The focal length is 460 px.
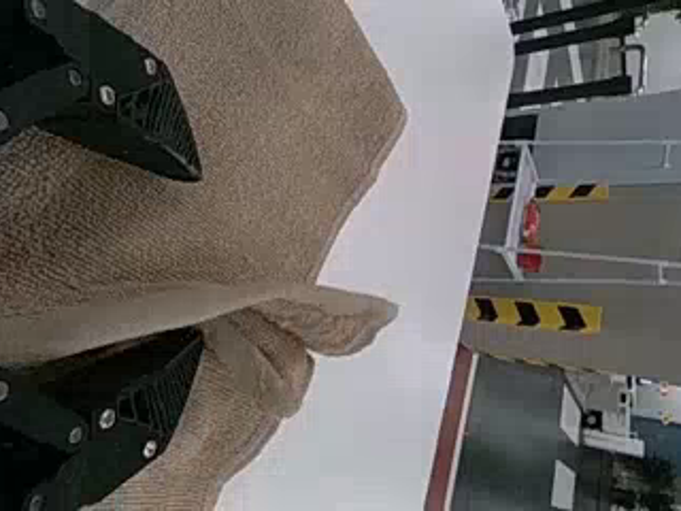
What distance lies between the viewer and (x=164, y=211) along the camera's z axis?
0.743 ft

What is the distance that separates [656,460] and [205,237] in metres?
14.208

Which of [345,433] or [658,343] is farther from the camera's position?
[658,343]

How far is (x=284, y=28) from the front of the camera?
0.283m

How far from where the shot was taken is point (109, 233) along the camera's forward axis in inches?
8.11

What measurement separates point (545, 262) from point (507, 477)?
2606 mm

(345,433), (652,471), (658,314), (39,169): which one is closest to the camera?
(39,169)

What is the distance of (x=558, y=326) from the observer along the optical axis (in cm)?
197.5

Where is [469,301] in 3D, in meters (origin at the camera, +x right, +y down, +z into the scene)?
(0.626, 0.222, 2.210)

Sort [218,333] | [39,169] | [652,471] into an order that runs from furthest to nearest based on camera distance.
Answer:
1. [652,471]
2. [218,333]
3. [39,169]

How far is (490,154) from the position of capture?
0.588 metres

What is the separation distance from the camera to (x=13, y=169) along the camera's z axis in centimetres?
17.7

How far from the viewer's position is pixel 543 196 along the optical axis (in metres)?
2.251

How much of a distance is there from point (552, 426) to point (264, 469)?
5.989m

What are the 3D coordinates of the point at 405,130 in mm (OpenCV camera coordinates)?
(59, -113, 414)

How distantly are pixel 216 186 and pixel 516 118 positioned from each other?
2629 mm

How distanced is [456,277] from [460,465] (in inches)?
111.83

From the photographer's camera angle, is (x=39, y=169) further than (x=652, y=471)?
No

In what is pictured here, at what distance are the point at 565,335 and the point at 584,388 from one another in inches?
237.66

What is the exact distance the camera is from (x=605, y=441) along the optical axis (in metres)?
7.633

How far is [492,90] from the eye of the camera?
589 mm

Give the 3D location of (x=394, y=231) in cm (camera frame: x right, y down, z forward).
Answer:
(4.8, -2.1, 40.1)

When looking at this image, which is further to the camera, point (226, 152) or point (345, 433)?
point (345, 433)
